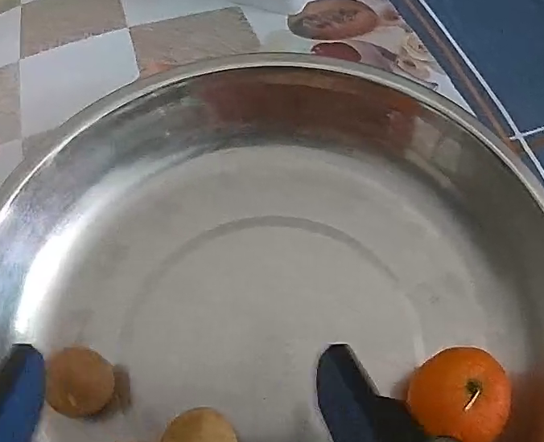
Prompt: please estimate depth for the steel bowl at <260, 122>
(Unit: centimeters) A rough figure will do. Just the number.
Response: 21

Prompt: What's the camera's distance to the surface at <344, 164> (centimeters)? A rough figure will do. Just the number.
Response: 21

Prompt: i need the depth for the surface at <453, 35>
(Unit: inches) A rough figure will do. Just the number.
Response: 10

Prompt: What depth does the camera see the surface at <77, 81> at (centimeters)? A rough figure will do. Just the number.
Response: 24

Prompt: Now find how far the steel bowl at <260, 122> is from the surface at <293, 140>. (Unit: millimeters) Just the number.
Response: 16

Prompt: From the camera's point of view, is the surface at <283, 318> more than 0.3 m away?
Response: No

